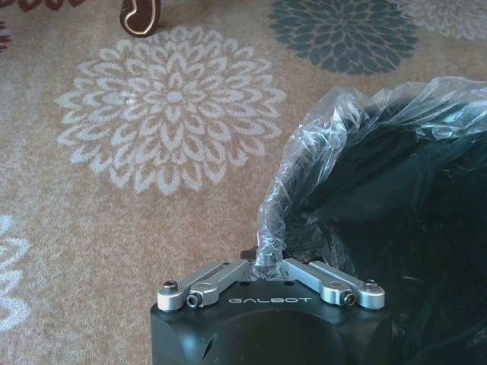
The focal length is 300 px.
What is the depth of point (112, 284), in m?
0.438
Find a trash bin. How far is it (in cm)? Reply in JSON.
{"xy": [377, 193], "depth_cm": 21.8}
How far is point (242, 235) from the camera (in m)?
0.484
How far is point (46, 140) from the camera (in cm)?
54.5
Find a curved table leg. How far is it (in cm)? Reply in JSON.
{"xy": [139, 14], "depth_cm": 64.5}
